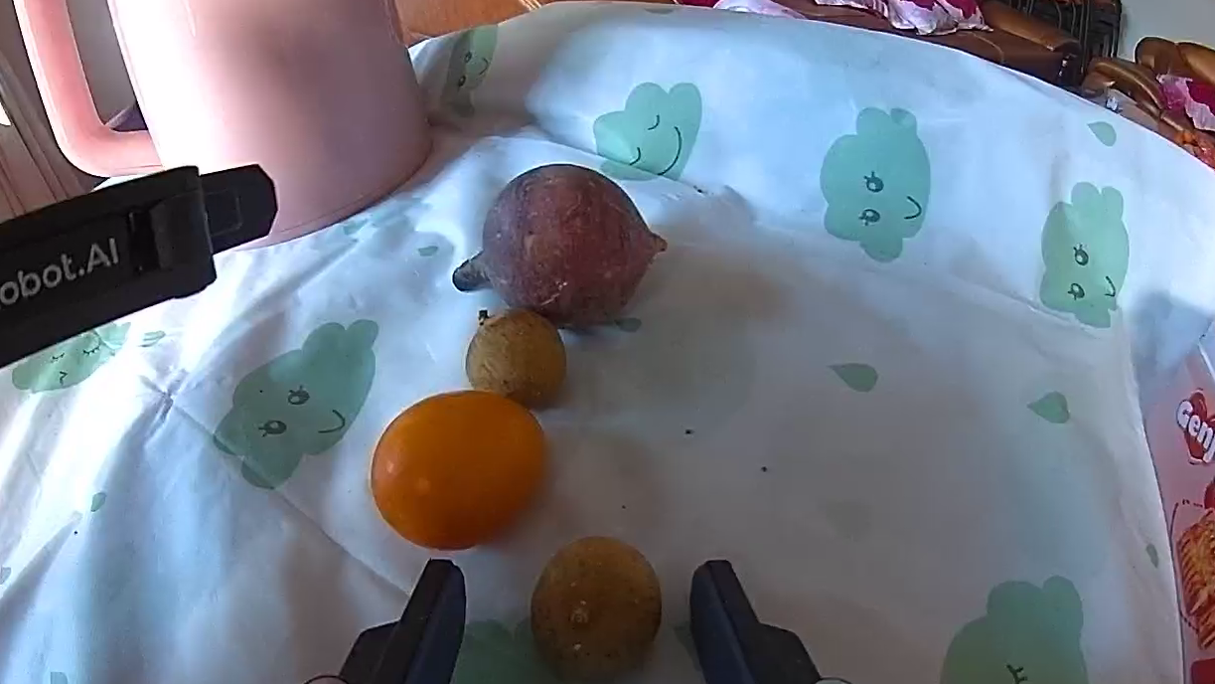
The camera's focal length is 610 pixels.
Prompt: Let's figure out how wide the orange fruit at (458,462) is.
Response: 0.039 m

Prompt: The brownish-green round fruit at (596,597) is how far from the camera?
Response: 0.110 m

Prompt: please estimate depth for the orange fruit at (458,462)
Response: 0.124 m

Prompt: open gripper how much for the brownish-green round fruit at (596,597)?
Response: 0.025 m

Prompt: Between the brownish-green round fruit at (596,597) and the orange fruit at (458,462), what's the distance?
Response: 0.040 m

